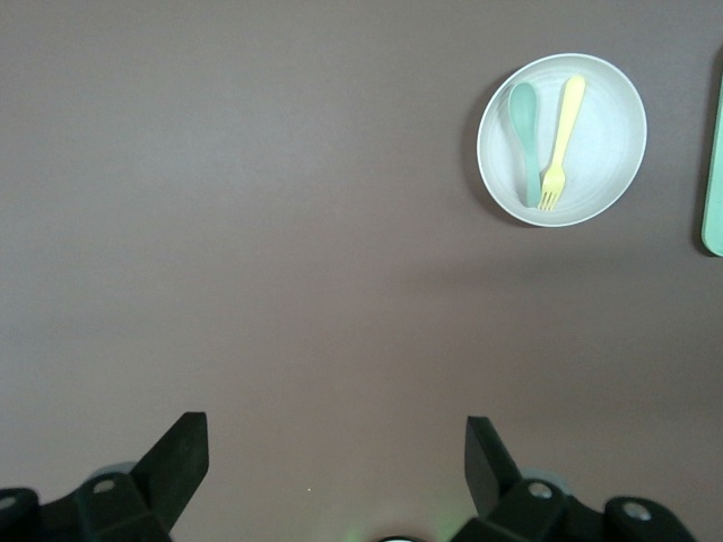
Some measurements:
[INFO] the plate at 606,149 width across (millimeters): 206
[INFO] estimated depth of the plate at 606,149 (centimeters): 54.2
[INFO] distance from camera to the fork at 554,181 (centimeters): 54.2
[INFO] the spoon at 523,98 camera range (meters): 0.521
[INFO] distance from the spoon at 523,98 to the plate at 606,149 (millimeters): 125
